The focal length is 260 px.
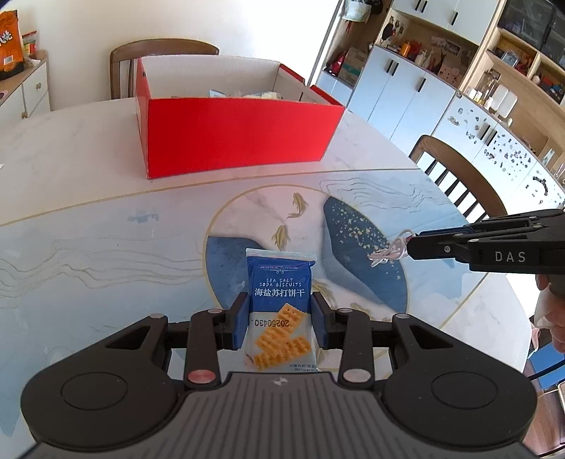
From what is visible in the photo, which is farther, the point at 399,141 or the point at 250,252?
the point at 399,141

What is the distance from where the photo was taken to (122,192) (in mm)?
270

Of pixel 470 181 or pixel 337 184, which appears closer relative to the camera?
pixel 337 184

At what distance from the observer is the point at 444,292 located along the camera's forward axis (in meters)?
0.316

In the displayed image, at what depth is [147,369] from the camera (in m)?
0.058

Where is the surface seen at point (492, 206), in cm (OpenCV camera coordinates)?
(70.1, -9.4, 65.6)

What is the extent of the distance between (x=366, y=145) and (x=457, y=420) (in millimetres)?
587

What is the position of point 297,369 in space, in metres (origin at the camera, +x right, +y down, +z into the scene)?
(0.010, 0.072, 0.129)

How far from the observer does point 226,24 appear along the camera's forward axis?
846mm

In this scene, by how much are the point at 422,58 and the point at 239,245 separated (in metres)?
2.701

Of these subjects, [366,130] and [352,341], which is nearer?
[352,341]

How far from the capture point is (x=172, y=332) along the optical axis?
8.7cm

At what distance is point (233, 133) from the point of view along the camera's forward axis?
0.304m

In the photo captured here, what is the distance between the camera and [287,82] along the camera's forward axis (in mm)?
446

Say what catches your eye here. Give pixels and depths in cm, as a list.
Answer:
- soda biscuit packet [279,300]: 14.9 cm
- counter [88,247]: 21.4 cm

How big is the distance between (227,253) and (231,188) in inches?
4.01

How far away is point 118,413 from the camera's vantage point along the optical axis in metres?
0.041

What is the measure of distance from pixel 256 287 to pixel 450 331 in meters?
0.279
